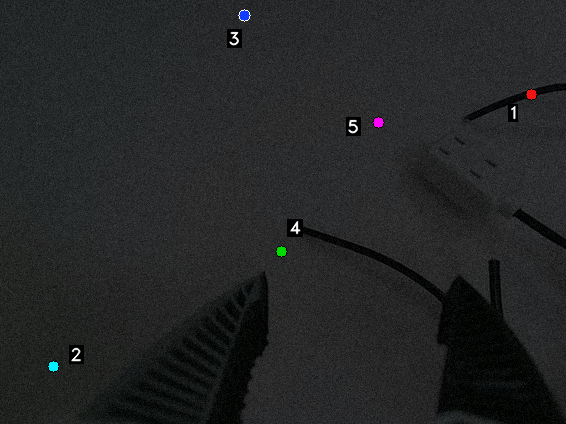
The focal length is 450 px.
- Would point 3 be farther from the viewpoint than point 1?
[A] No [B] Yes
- B
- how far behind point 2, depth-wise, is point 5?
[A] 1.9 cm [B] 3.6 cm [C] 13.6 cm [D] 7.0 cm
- D
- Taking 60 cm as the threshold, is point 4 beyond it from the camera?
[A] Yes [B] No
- B
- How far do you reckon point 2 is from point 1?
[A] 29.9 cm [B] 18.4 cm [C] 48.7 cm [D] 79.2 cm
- A
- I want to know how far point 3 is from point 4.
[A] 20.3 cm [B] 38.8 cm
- A
